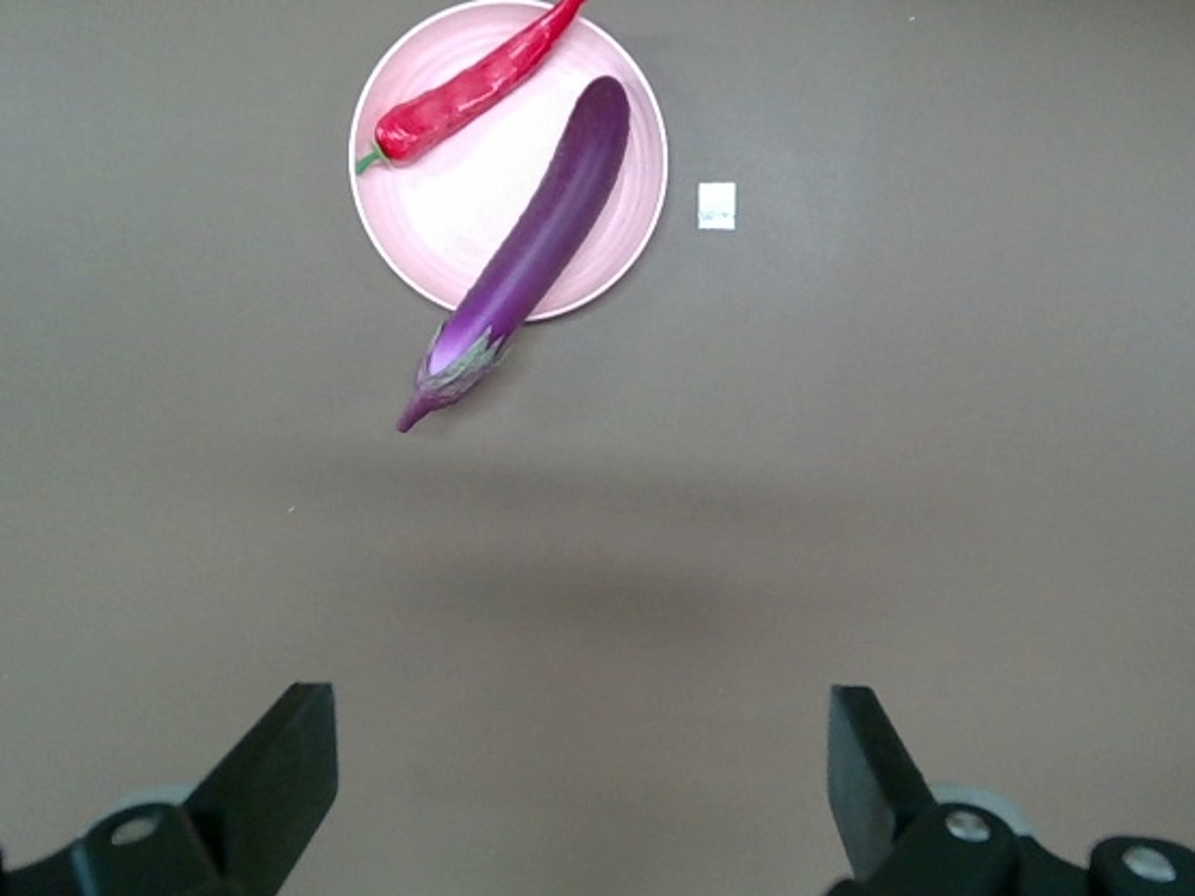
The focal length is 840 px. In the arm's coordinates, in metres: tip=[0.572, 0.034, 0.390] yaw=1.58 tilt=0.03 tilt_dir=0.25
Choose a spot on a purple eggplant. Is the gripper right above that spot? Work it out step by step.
Purple eggplant: at (556, 222)
Where the gripper would land: (618, 410)
Gap right in the image: about -0.033 m
Gap up in the image: about 0.120 m
Image right, in the arm's axes = (cos(yaw), sin(yaw)) = (cos(1.58), sin(1.58)) = (-0.009, 1.000)
Image up, in the arm's axes = (-sin(yaw), cos(yaw)) = (-1.000, -0.009)
Move = gap right * image right + gap up * image up = -0.033 * (-0.009, 1.000) + 0.120 * (-1.000, -0.009) = (-0.120, -0.034) m
Target = tip + move = (0.572, 0.034) + (-0.120, -0.034) = (0.452, 0.000) m
Distance to move = sqrt((-0.120)^2 + (-0.034)^2) = 0.125 m
Lined up (within 0.02 m)? 0.125 >= 0.02, so no
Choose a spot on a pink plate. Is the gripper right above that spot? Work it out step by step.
Pink plate: at (438, 212)
Where the gripper would land: (618, 410)
Gap right in the image: about -0.114 m
Gap up in the image: about 0.132 m
Image right, in the arm's axes = (cos(yaw), sin(yaw)) = (cos(1.58), sin(1.58)) = (-0.009, 1.000)
Image up, in the arm's axes = (-sin(yaw), cos(yaw)) = (-1.000, -0.009)
Move = gap right * image right + gap up * image up = -0.114 * (-0.009, 1.000) + 0.132 * (-1.000, -0.009) = (-0.131, -0.115) m
Target = tip + move = (0.572, 0.034) + (-0.131, -0.115) = (0.441, -0.081) m
Distance to move = sqrt((-0.131)^2 + (-0.115)^2) = 0.174 m
Lined up (within 0.02 m)? 0.174 >= 0.02, so no
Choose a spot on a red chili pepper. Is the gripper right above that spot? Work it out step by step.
Red chili pepper: at (427, 119)
Where the gripper would land: (618, 410)
Gap right in the image: about -0.112 m
Gap up in the image: about 0.187 m
Image right, in the arm's axes = (cos(yaw), sin(yaw)) = (cos(1.58), sin(1.58)) = (-0.009, 1.000)
Image up, in the arm's axes = (-sin(yaw), cos(yaw)) = (-1.000, -0.009)
Move = gap right * image right + gap up * image up = -0.112 * (-0.009, 1.000) + 0.187 * (-1.000, -0.009) = (-0.186, -0.114) m
Target = tip + move = (0.572, 0.034) + (-0.186, -0.114) = (0.386, -0.080) m
Distance to move = sqrt((-0.186)^2 + (-0.114)^2) = 0.218 m
Lined up (within 0.02 m)? 0.218 >= 0.02, so no
